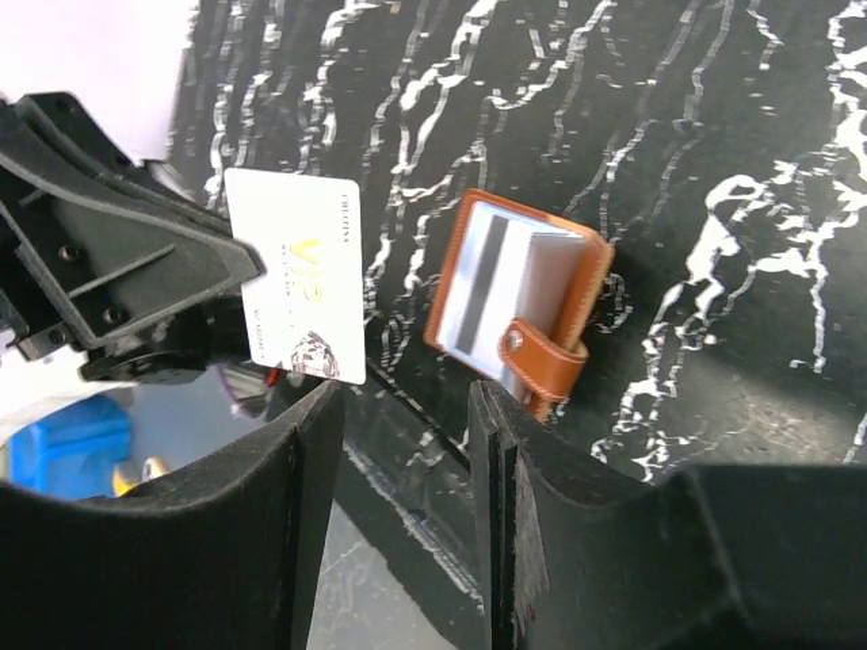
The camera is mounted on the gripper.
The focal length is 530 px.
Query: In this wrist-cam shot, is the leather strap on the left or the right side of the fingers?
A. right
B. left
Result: A
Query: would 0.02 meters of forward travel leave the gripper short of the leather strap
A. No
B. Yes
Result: B
